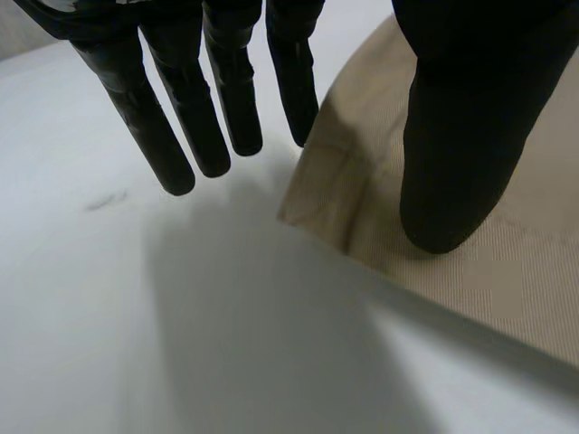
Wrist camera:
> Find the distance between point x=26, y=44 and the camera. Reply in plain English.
Measured from the camera, point x=26, y=44 is 61.3 centimeters away.
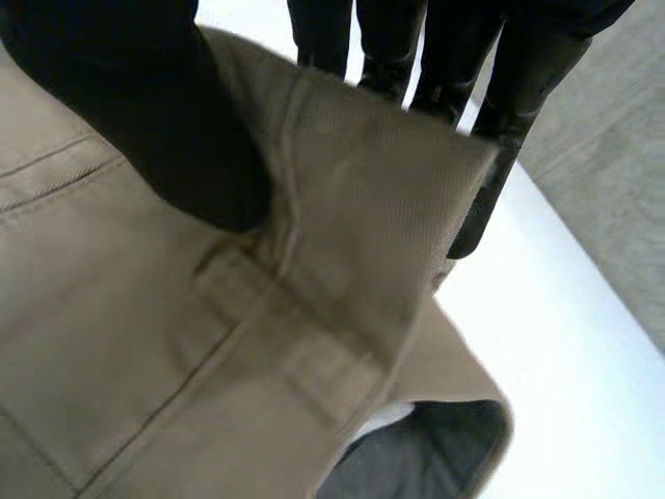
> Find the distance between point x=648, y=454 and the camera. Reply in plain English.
Measured from the camera, point x=648, y=454 is 37.5 centimeters away.
